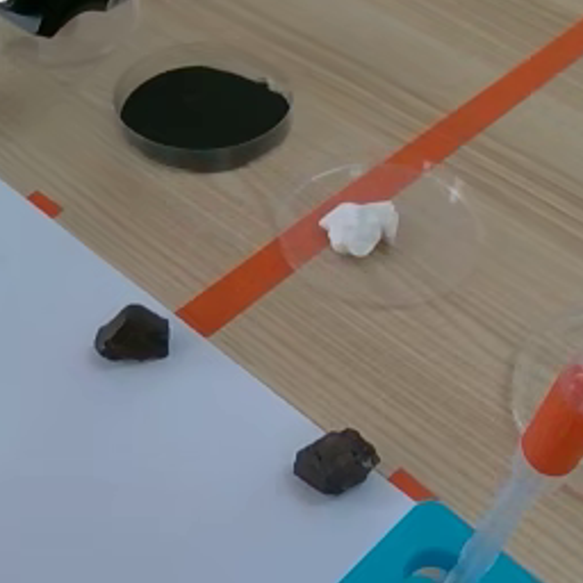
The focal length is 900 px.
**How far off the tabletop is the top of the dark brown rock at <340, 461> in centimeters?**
Its top is 1.9 cm up.

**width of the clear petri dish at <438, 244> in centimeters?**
That'd be about 9.2 cm.

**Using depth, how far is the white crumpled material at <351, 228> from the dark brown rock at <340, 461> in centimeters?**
It's about 12.1 cm.

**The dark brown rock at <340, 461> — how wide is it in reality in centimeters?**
Approximately 2.5 cm.

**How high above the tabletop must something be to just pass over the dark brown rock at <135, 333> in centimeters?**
It reaches 1.7 cm.

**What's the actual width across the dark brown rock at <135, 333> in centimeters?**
2.8 cm wide.

